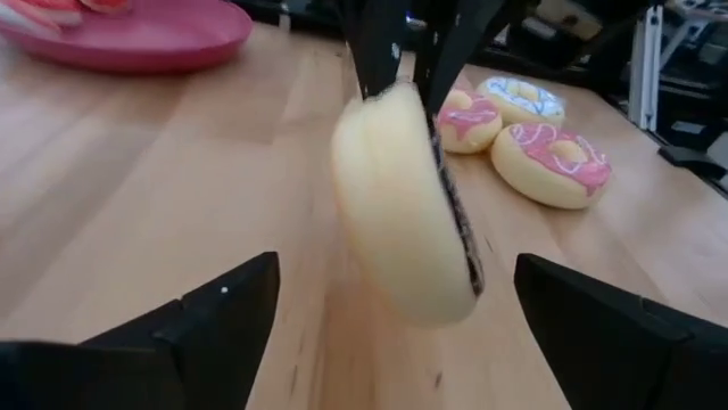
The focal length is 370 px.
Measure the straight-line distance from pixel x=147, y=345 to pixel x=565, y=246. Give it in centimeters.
22.4 cm.
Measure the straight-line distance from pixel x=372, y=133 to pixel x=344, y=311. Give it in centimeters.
8.5 cm.
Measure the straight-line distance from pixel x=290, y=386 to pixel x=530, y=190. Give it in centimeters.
19.2 cm.
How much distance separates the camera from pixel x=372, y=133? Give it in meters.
0.099 m.
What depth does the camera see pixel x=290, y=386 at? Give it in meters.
0.127 m.
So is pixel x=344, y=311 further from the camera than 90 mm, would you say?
Yes.
